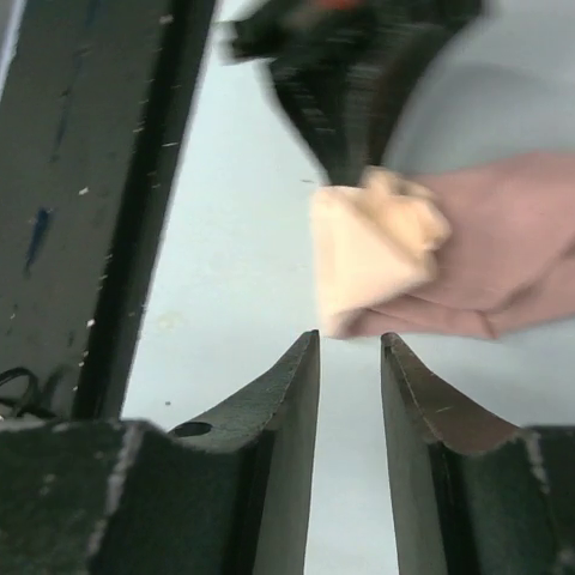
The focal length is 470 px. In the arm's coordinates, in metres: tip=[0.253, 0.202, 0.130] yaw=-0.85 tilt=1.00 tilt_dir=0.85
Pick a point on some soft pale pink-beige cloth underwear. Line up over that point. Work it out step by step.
Soft pale pink-beige cloth underwear: pixel (489, 250)
Where the gripper would land: (392, 340)
Offset right in the image ≈ 0.053 m
Offset up in the image ≈ 0.047 m
Image right, in the arm's axes = (cos(yaw), sin(yaw)) = (cos(-0.85), sin(-0.85)) = (0.660, -0.751)
Image up, in the arm's axes = (-sin(yaw), cos(yaw)) = (0.751, 0.660)
Move = offset right × image right + offset up × image up = 0.053 × (0.660, -0.751) + 0.047 × (0.751, 0.660) = (0.070, -0.009) m
Goal = tip + move = (0.253, 0.202) + (0.070, -0.009) = (0.323, 0.193) m
Length of the move = √(0.070² + (-0.009)²) = 0.071 m
Lined up to begin with (within 0.02 m)? 0.071 ≥ 0.02, so no
